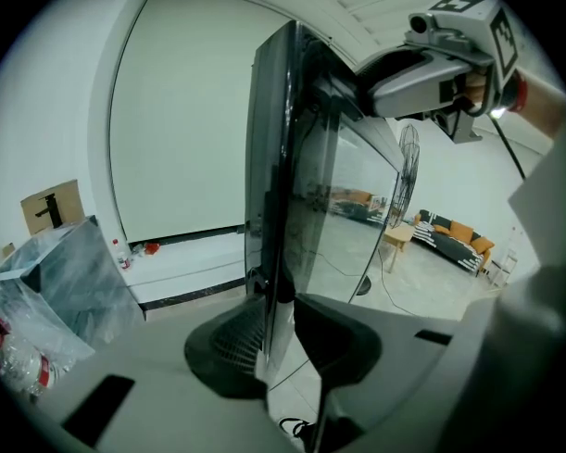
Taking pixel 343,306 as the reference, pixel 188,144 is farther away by 64 centimetres.
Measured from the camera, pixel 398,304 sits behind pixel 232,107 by 31 centimetres.
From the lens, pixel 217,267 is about 97 centimetres away.
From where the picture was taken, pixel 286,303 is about 10 centimetres away.
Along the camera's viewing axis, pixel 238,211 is 110 centimetres out.
